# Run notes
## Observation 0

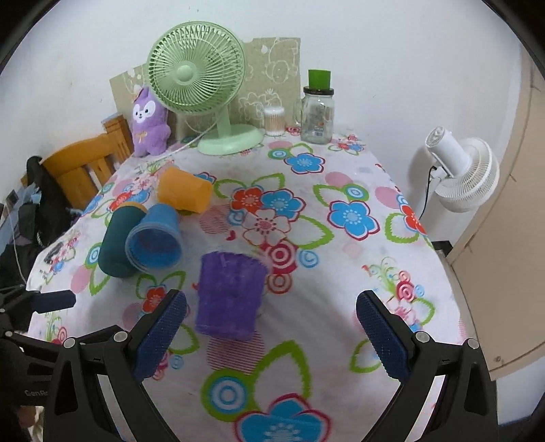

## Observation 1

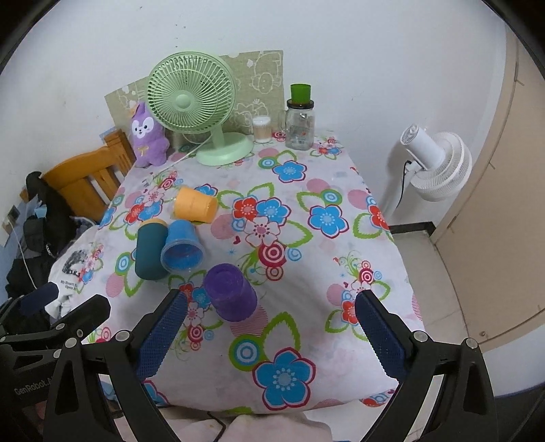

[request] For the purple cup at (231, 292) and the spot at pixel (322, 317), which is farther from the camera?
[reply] spot at pixel (322, 317)
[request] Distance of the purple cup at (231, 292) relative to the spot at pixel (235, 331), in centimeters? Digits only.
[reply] 8.6
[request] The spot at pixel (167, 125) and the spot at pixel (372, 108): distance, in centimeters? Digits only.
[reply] 65.9
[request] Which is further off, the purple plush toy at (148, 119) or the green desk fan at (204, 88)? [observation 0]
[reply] purple plush toy
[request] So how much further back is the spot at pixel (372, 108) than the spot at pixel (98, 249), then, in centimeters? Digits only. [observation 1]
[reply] 18.9
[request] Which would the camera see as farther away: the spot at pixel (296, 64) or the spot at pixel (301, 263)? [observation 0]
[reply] spot at pixel (296, 64)
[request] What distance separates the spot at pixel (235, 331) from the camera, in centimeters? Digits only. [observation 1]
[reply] 28.6
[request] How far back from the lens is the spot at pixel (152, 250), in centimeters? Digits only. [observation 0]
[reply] 25.9
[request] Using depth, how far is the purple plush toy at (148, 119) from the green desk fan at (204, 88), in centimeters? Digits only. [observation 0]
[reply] 25.4
